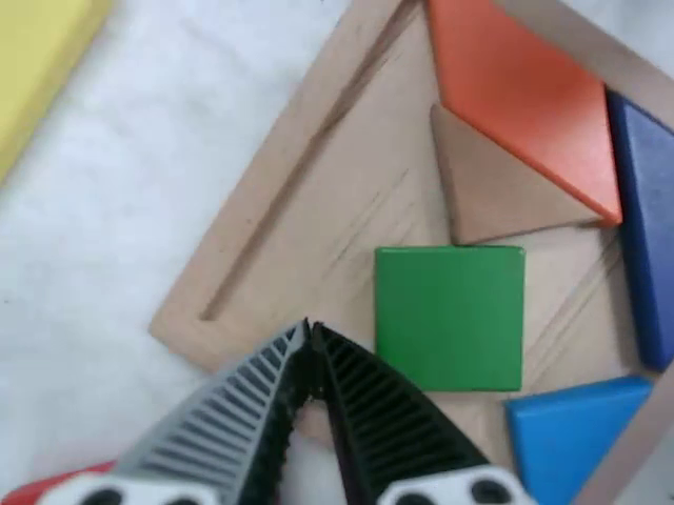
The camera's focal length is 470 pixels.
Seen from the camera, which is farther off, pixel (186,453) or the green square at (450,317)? The green square at (450,317) is further away.
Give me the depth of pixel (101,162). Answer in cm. Close to 12.4 cm.
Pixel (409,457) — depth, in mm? Maybe 84 mm.
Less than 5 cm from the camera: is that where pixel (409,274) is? No.
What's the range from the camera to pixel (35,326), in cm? The depth is 12.7 cm.
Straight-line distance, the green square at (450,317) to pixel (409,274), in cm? roughly 1.4 cm
